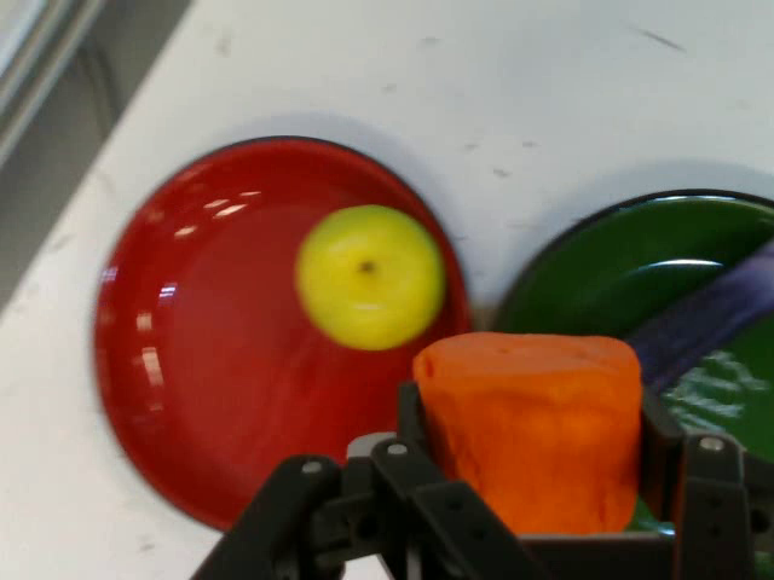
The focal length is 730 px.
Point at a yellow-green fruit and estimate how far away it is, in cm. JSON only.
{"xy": [369, 277], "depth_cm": 40.2}
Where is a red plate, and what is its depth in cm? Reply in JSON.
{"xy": [206, 388], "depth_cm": 47.2}
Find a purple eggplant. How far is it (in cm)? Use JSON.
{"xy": [715, 318], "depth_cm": 37.1}
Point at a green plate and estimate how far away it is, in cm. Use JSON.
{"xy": [606, 279], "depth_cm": 42.4}
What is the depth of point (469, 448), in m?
0.158
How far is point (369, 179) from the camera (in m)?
0.439
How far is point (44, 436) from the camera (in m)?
0.495
